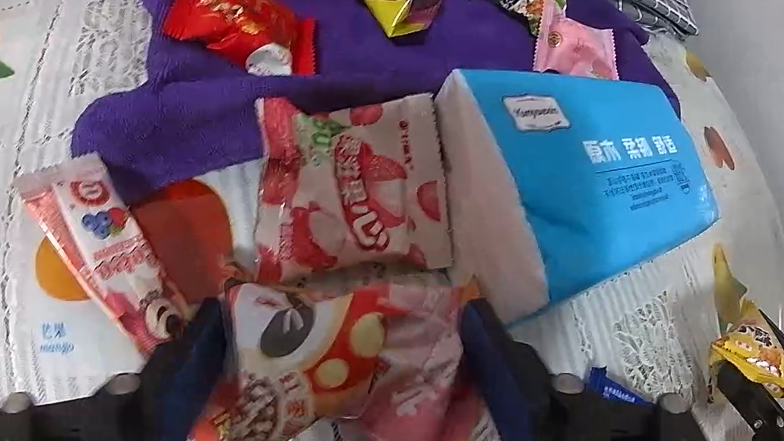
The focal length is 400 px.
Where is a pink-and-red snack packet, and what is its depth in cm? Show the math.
Position in the image: (353, 185)
Endpoints: (259, 191), (444, 181)
Span in pixels = √((444 - 259)² + (191 - 181)²) = 185 px
Actual span ≈ 7.0 cm
Distance = focal length · actual span / span in pixels = 400 · 7.0 / 185 = 15.1 cm
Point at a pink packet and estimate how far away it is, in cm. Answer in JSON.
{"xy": [72, 196], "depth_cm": 10.8}
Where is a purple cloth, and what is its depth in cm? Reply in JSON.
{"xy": [187, 123], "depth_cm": 13.3}
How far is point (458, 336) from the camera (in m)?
0.104
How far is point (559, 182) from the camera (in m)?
0.116
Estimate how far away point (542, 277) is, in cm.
10.5
